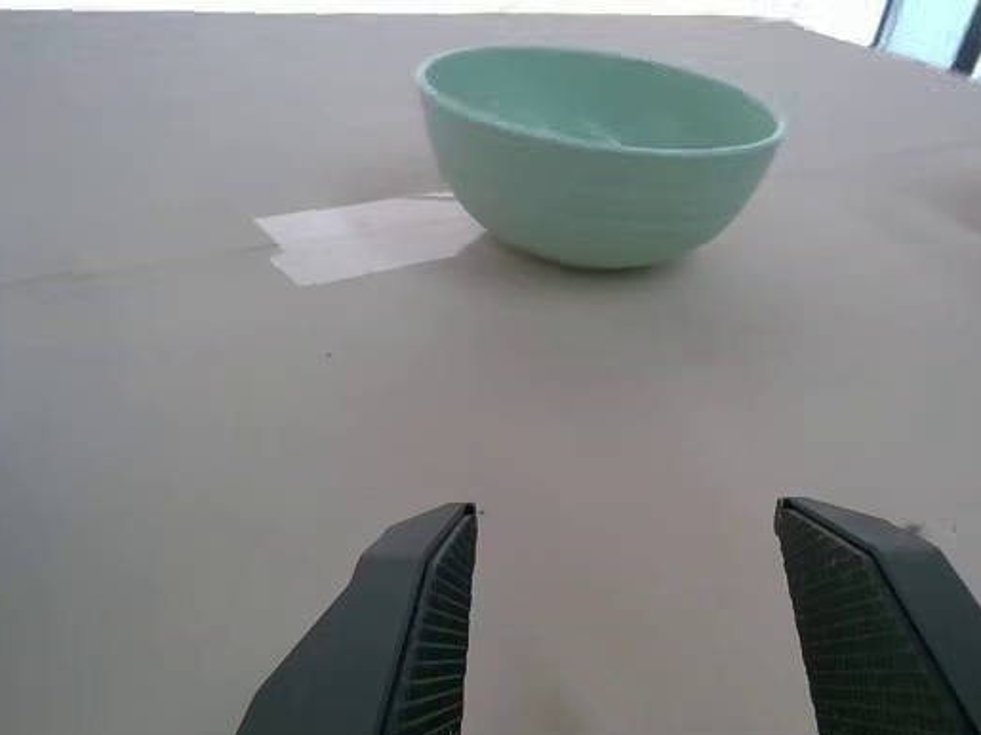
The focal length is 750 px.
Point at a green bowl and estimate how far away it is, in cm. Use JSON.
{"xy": [660, 153], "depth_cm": 22.4}
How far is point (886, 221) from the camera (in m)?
0.364
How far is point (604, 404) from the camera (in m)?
0.218
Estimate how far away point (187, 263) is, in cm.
26.1
